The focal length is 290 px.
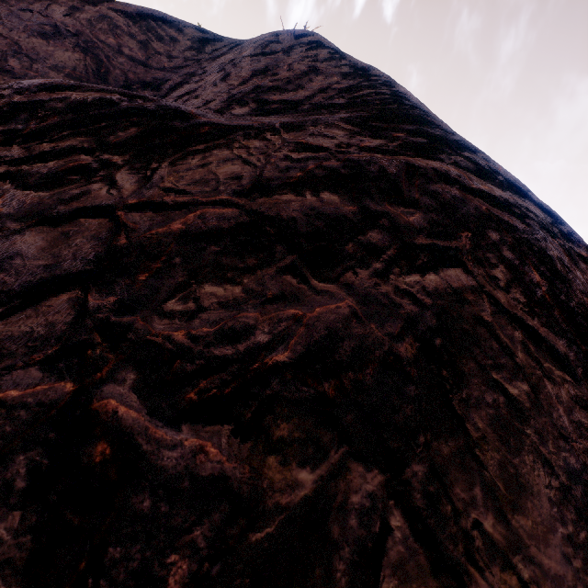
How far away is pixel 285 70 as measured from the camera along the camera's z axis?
639 centimetres

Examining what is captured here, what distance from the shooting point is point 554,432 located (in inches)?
39.8

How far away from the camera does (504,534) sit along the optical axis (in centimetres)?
75

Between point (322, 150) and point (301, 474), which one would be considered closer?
point (301, 474)

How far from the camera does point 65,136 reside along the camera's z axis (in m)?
1.95

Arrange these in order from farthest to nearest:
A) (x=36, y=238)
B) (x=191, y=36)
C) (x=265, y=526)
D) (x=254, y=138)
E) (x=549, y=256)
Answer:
(x=191, y=36)
(x=254, y=138)
(x=549, y=256)
(x=36, y=238)
(x=265, y=526)

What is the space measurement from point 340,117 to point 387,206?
2.02 metres

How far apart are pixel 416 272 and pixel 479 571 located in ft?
3.30

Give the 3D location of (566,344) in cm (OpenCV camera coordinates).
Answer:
(125, 23, 134)

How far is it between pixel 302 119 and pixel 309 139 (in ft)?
2.73

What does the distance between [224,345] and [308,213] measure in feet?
2.83

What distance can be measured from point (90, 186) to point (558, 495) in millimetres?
2293

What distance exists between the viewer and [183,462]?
27.0 inches

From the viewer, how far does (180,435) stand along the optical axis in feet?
2.40

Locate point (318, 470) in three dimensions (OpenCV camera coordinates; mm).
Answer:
(61, 442, 735)

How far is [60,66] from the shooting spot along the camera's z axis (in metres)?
7.29

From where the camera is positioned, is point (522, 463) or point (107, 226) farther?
point (107, 226)

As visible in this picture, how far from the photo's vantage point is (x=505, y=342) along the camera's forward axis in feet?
3.97

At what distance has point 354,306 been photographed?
114 centimetres

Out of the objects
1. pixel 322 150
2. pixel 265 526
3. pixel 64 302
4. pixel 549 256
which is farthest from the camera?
pixel 322 150

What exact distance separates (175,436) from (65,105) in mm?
2716

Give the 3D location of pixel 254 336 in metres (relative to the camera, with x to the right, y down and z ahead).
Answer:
(-0.13, 0.14, 0.97)
